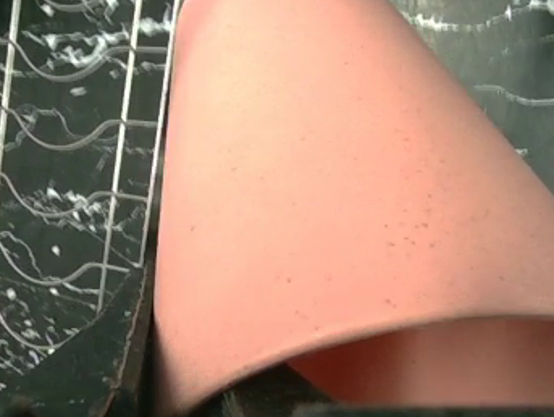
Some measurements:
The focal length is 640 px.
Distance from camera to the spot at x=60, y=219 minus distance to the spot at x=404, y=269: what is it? 0.31 m
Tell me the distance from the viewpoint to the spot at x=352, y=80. 0.12 m
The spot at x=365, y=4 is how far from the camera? 0.14 m
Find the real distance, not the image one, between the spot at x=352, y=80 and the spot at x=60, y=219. 0.32 m
